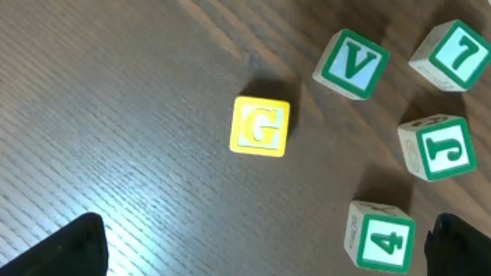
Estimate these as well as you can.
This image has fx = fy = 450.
If the green-lettered cube at (379, 235) were nudged toward the picture's centre line, which way would it travel, left or right?
left

If the green-lettered cube at (379, 235) slid into the yellow block at (258, 131), which way would the yellow block at (258, 131) get knocked from the camera's view, left or right?
left

